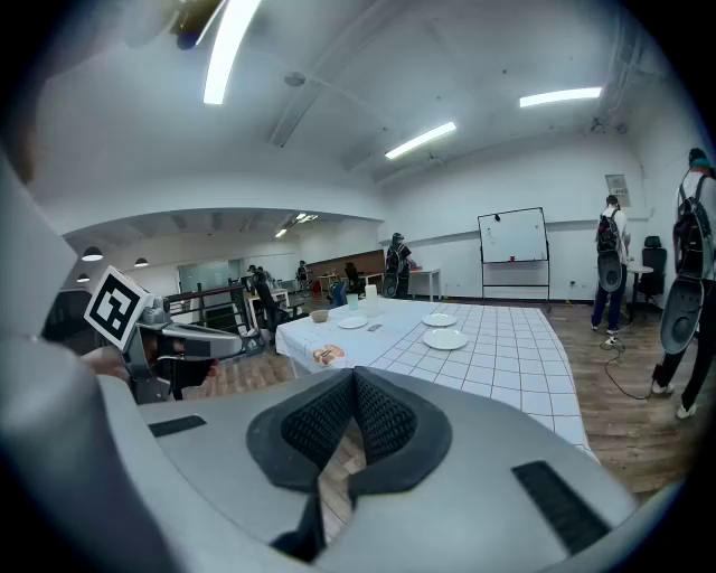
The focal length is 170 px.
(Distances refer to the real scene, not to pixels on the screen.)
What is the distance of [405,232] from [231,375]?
173.96 inches

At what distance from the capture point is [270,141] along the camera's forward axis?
2.187 m

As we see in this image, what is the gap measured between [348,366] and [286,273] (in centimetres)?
609.4

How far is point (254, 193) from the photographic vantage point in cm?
221.1

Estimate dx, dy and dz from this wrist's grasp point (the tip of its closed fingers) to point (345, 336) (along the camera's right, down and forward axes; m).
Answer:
(-0.035, 0.181, 0.602)

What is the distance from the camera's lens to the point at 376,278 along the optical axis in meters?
5.126

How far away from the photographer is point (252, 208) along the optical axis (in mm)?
2244

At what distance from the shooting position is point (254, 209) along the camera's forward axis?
7.634 ft

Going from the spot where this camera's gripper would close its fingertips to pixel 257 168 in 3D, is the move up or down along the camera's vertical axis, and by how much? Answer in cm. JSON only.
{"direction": "up", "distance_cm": 188.0}

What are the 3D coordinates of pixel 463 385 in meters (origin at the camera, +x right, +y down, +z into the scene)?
(0.252, 0.240, 0.315)

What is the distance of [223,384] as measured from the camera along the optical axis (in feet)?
4.532

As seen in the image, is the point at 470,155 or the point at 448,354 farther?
the point at 470,155

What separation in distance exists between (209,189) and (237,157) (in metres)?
0.704

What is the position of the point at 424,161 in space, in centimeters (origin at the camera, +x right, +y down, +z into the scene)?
(151.6, -262.0, 306.4)

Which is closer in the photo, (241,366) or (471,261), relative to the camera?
(241,366)

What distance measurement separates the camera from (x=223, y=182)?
1.871m

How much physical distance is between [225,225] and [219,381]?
18.758 feet

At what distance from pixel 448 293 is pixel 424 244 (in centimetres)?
129.4

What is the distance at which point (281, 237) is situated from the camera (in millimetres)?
5888

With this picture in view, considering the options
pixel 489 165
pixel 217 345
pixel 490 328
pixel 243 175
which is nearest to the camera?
pixel 217 345

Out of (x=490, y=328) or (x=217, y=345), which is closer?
(x=217, y=345)

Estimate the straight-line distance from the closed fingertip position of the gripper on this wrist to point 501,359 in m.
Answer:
0.511

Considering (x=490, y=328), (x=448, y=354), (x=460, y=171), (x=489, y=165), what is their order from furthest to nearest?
(x=460, y=171) → (x=489, y=165) → (x=490, y=328) → (x=448, y=354)

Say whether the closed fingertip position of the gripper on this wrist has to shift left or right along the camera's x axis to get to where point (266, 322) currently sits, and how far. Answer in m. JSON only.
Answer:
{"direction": "left", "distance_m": 1.205}

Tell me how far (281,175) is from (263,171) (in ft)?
1.024

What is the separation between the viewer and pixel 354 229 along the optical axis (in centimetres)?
544.1

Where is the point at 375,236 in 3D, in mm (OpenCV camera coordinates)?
(599, -1334, 4835)
